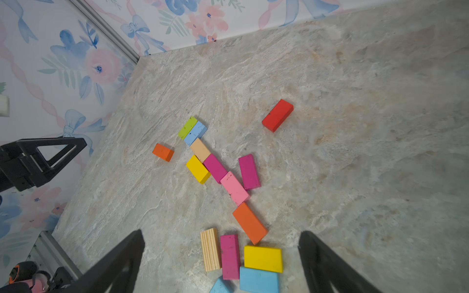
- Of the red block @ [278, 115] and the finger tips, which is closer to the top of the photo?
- The red block @ [278, 115]
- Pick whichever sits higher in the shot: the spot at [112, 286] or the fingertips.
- The fingertips
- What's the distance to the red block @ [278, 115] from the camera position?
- Approx. 0.342 metres
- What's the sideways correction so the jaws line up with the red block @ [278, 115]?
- 0.109 metres to the right
